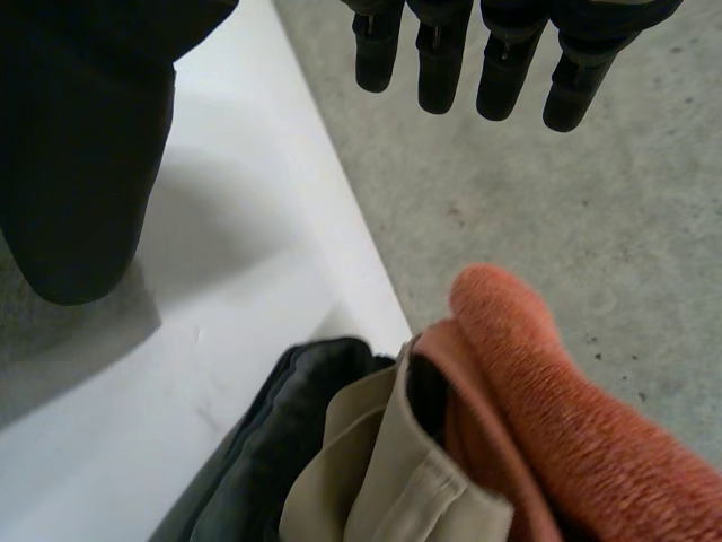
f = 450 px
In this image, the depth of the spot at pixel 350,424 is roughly 0.183 m.
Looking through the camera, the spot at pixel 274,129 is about 0.393 m away.
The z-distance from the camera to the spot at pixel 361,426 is 0.175 m.
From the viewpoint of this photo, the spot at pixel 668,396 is 0.535 m away.
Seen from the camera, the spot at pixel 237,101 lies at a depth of 0.340 m.
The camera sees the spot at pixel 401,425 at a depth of 0.136 m.
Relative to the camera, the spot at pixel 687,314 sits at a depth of 0.505 m.
